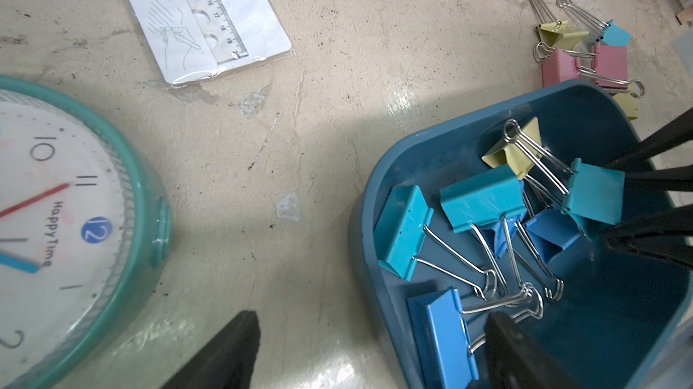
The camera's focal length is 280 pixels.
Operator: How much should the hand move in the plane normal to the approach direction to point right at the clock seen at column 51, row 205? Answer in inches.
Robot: Move the gripper 4.9 inches left and 1.1 inches up.
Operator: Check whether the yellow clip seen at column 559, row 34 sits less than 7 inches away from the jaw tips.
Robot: No
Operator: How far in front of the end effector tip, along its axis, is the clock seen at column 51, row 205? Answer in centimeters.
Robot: 2.6 centimeters from the fingertips.
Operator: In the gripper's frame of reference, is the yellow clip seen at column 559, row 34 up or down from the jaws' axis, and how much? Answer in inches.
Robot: The gripper should go 2.8 inches up.
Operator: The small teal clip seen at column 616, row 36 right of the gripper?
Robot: Yes
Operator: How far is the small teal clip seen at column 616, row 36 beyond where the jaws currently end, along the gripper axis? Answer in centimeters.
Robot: Close to 30.0 centimeters.
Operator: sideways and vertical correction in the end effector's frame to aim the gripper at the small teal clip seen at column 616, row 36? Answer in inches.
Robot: It's 11.0 inches right and 2.7 inches up.
